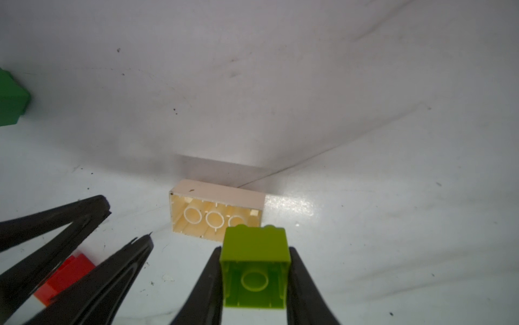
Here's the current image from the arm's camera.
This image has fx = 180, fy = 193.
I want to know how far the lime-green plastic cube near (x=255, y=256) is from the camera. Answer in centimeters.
8.2
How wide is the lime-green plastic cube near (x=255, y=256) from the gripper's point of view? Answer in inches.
1.2
